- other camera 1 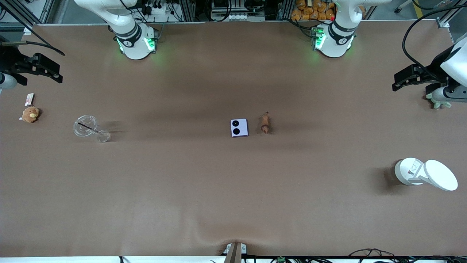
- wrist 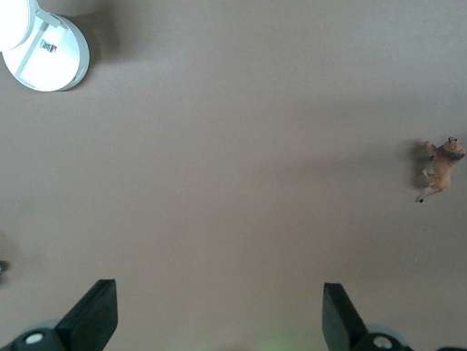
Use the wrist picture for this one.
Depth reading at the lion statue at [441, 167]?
~56.1 cm
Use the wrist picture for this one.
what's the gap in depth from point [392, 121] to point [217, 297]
~9.5 cm
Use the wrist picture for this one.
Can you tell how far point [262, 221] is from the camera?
~63.9 cm
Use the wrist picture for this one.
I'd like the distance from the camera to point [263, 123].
~59.2 cm
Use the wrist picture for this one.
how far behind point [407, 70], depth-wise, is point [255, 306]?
~12.3 cm
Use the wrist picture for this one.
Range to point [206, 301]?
~68.6 cm
